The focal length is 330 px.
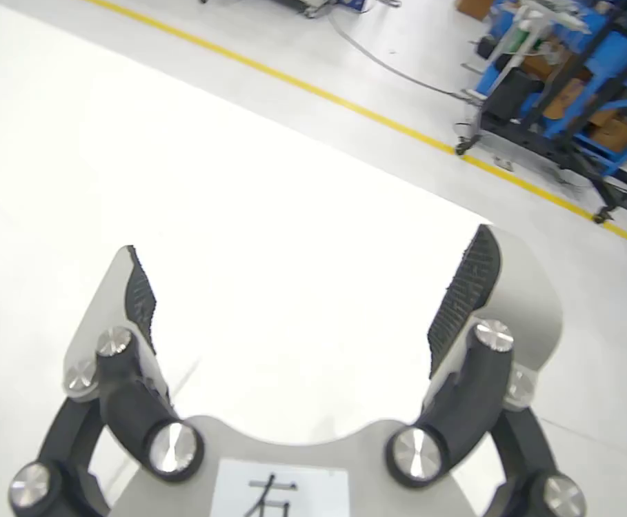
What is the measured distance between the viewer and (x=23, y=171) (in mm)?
280

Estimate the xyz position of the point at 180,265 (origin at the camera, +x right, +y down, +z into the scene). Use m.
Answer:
(-0.115, 0.006, 0.286)

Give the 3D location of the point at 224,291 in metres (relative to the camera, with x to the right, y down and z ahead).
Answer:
(-0.074, 0.028, 0.286)

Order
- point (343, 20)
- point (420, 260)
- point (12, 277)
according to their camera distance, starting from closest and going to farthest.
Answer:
1. point (12, 277)
2. point (420, 260)
3. point (343, 20)

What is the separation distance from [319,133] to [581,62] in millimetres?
1459

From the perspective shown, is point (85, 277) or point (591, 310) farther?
point (591, 310)

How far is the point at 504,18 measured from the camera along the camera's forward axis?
136.48 inches

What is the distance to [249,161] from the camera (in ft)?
1.247

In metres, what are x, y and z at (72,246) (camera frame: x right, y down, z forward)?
(-0.205, -0.010, 0.262)

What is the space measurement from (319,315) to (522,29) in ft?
12.063

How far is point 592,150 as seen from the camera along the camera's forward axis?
88.62 inches

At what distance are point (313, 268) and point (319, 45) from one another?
2.566 meters

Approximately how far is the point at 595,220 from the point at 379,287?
2.254 meters

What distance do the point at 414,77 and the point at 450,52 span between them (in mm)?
1141

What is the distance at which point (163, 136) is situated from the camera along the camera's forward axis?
1.184ft

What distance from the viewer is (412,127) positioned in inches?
79.74

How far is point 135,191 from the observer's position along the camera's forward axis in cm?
31.0

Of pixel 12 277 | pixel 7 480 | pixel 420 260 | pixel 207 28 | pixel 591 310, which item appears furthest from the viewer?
pixel 207 28

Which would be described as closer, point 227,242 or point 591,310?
point 227,242

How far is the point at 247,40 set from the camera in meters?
2.041

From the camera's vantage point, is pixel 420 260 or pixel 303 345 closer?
pixel 303 345

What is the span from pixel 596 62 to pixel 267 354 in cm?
268.8

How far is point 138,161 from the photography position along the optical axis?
0.331m
